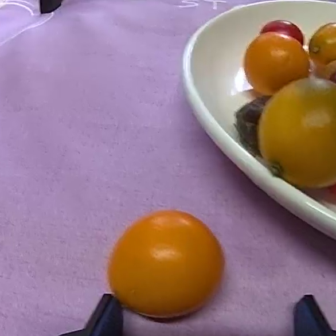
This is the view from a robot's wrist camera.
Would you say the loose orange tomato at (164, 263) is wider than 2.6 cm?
yes
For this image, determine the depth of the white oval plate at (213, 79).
18.3 cm
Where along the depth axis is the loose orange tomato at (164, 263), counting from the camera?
10.3 cm
